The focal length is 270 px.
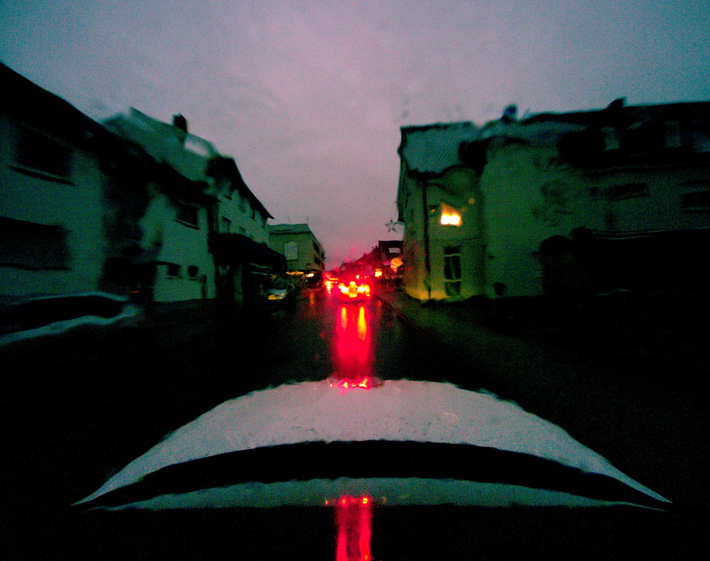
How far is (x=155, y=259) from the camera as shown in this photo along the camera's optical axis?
12.7m

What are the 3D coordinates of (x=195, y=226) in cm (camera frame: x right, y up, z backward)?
(-992, 310, -1607)

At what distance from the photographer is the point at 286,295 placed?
1894cm

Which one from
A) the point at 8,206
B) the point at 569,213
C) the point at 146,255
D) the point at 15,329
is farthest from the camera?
the point at 569,213

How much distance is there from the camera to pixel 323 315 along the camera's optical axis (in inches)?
434

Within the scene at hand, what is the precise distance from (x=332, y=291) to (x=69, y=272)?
11842 millimetres

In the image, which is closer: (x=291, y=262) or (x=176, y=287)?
(x=176, y=287)

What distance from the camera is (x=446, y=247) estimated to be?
46.3 ft

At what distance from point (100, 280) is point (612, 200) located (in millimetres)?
23009

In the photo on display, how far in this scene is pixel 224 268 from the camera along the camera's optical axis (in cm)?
1789

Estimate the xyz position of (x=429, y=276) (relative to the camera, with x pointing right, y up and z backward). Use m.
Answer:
(3.66, 0.12, -13.97)

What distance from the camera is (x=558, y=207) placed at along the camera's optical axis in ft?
45.0

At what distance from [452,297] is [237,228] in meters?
18.5

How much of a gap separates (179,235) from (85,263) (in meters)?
5.35

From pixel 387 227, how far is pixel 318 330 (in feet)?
56.9

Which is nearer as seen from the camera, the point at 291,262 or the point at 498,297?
the point at 498,297

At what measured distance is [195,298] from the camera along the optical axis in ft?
51.3

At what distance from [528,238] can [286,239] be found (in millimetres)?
47536

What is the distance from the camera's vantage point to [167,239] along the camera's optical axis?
532 inches

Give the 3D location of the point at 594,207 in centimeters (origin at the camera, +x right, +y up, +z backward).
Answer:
(1170, 353, -1324)

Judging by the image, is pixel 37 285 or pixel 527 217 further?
pixel 527 217

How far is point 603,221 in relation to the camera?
13.2 meters

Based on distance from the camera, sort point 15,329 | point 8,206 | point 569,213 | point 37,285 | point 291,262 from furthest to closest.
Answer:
point 291,262 → point 569,213 → point 37,285 → point 8,206 → point 15,329
